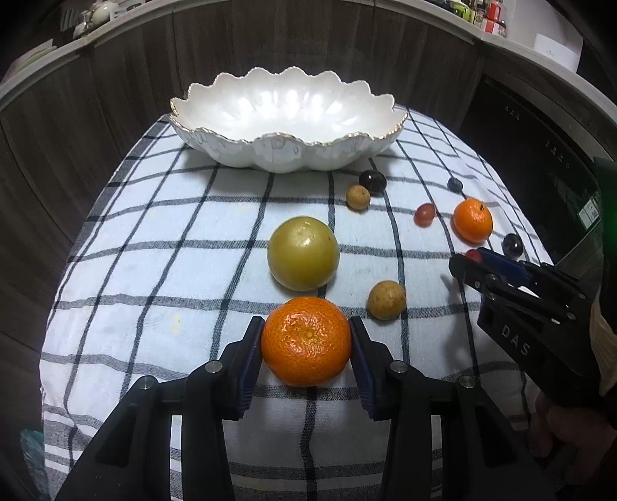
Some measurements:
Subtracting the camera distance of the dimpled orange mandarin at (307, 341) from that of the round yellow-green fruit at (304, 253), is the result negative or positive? Positive
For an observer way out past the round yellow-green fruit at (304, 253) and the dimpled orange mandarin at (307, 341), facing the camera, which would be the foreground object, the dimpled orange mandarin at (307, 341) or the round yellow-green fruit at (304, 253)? The round yellow-green fruit
